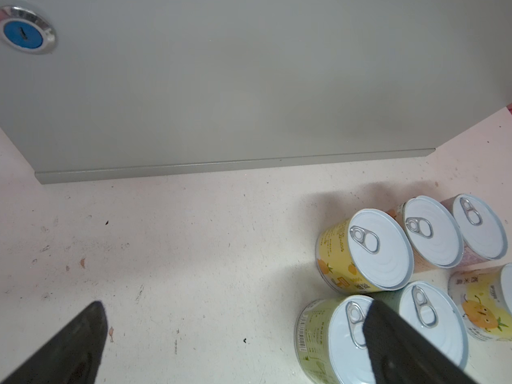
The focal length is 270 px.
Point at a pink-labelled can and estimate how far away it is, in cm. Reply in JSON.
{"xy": [485, 242], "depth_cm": 31.4}
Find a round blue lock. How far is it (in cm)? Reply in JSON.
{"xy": [21, 33], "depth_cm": 13.6}
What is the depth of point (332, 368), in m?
0.212
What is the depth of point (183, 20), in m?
0.152
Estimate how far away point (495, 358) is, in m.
0.320
